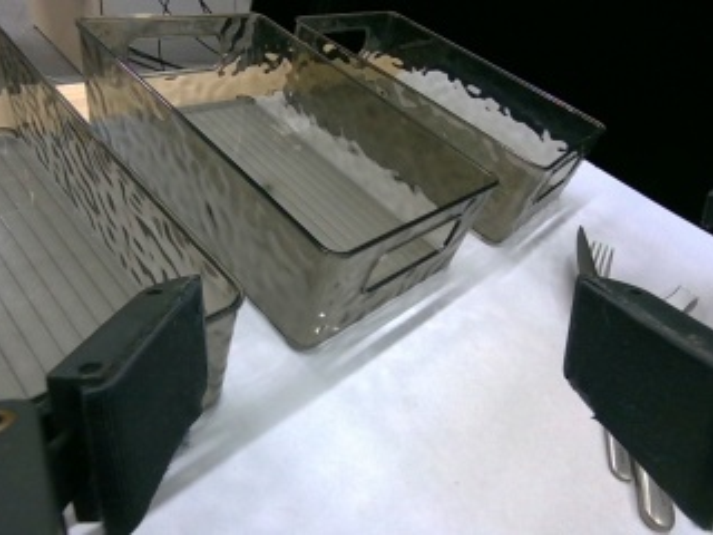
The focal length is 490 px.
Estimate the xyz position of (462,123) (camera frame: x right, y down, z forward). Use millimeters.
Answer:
(80, -109, 368)

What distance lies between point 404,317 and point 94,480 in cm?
25.3

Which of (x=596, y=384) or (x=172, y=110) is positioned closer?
(x=596, y=384)

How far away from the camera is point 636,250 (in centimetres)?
45.4

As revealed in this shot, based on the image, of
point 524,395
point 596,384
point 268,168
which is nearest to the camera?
point 596,384

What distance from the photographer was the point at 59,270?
0.259 m

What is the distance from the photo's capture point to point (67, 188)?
291 mm

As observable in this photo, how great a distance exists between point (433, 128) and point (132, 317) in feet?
1.116

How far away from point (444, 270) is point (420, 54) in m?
0.293

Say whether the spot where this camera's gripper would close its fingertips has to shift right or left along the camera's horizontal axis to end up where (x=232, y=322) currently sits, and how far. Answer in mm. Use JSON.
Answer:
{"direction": "left", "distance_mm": 56}

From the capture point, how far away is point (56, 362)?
0.731 feet

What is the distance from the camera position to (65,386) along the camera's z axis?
62 mm

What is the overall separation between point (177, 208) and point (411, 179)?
16.6 cm

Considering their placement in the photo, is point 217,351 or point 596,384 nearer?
point 596,384

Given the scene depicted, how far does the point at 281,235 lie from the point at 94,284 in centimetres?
11.1

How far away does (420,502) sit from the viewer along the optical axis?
0.741 ft

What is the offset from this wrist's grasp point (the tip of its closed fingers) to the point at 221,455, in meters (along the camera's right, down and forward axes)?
(-0.069, 0.077, 0.102)

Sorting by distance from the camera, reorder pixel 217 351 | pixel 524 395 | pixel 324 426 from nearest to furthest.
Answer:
1. pixel 217 351
2. pixel 324 426
3. pixel 524 395

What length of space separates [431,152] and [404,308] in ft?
0.366

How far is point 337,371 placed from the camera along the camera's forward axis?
0.266 meters

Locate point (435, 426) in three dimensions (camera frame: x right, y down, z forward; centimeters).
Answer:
(4.2, 8.5, 25.8)

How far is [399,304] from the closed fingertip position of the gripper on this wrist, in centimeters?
20.4

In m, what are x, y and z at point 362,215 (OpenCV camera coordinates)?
(0.004, -0.040, 0.372)

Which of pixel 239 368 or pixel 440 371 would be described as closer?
pixel 239 368

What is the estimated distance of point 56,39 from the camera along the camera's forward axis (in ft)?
3.930

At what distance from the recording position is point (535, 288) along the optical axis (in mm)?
368

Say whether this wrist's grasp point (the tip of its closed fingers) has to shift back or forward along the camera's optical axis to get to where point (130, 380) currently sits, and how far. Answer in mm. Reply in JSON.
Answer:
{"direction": "back", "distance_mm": 47}
